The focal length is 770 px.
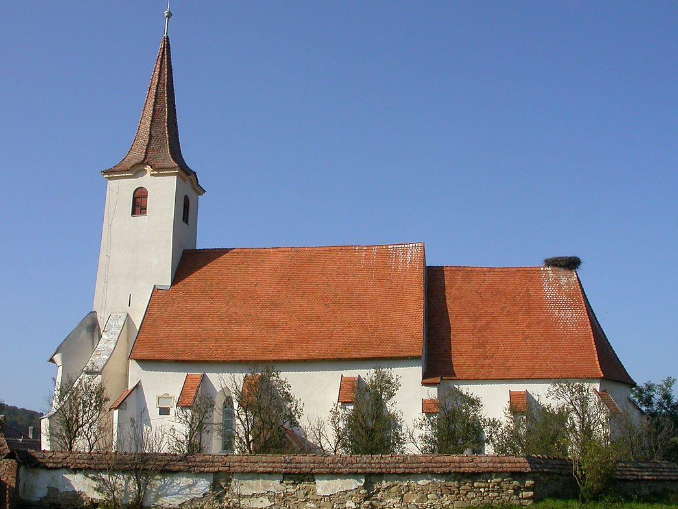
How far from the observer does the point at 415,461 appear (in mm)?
15817

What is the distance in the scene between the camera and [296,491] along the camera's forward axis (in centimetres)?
1579

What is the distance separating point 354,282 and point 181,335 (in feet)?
21.1

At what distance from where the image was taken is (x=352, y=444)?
73.5ft

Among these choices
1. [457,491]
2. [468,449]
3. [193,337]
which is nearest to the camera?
[457,491]

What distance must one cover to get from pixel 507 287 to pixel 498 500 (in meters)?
13.5

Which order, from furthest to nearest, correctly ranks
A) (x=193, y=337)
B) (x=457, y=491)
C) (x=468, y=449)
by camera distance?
(x=193, y=337) → (x=468, y=449) → (x=457, y=491)

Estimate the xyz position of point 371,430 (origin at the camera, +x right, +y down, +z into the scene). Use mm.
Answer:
(948, 5126, 22384)

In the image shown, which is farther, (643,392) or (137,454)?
(643,392)

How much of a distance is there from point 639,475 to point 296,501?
25.3 ft

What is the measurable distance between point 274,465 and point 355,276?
1315 centimetres

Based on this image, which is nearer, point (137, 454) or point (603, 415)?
point (137, 454)

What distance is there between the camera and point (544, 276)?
28.4m

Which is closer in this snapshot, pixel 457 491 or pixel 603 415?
pixel 457 491

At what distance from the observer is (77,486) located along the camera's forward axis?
16.4 metres

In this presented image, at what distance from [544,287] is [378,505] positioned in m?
14.7

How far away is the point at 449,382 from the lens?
2517 cm

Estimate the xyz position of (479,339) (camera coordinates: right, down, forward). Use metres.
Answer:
(4.86, 2.96, 26.51)

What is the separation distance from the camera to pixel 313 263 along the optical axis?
29.3 metres

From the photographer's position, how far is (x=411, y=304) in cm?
2658

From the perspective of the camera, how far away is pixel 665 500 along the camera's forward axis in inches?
667

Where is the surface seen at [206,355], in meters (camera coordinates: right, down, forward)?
(-4.48, 3.42, 26.09)

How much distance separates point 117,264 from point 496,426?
15.4 m
